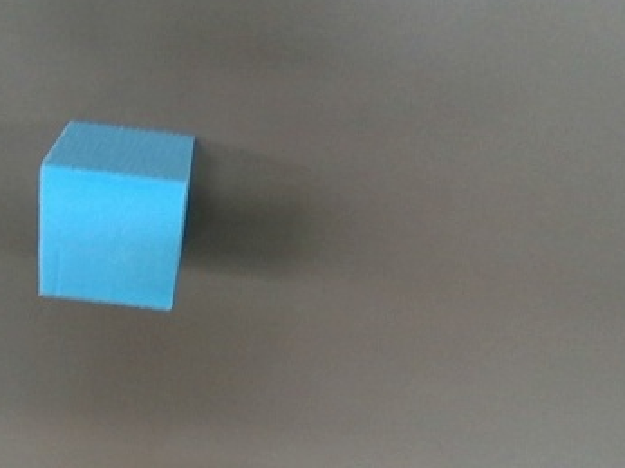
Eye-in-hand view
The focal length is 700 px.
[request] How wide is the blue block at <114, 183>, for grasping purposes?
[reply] Just about 5.5 centimeters.
